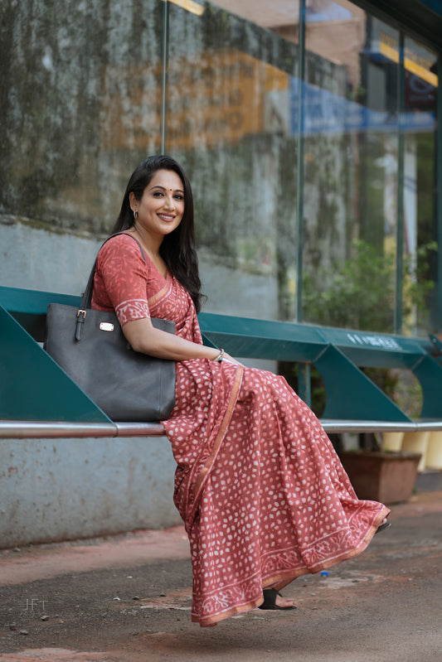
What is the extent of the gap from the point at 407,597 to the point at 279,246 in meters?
2.95

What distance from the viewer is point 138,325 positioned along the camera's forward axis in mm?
2912

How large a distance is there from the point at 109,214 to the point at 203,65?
1.41m

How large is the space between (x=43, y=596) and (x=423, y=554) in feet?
7.07

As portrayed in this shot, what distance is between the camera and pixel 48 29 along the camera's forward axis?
14.2ft

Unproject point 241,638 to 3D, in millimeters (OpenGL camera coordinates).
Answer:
(71, -1054, -2971)

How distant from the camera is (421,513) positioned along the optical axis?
6535mm

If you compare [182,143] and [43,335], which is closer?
[43,335]

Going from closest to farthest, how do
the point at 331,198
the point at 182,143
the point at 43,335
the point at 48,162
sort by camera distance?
the point at 43,335 < the point at 48,162 < the point at 182,143 < the point at 331,198

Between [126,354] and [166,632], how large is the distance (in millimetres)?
1005

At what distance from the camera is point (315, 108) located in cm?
629

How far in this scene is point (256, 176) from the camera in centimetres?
602

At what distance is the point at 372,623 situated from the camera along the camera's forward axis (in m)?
3.18

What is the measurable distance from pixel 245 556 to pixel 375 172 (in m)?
4.65

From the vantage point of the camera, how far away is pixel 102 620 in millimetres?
3252

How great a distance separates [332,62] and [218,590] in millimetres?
4642

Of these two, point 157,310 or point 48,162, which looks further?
point 48,162

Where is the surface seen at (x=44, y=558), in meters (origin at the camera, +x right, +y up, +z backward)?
(-0.93, -1.21, -4.59)

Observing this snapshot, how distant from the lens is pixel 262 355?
4688mm

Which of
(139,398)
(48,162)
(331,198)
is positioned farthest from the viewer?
(331,198)

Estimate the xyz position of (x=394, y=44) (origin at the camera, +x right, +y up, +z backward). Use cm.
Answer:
(132, 218, -660)

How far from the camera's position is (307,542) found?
9.16 ft
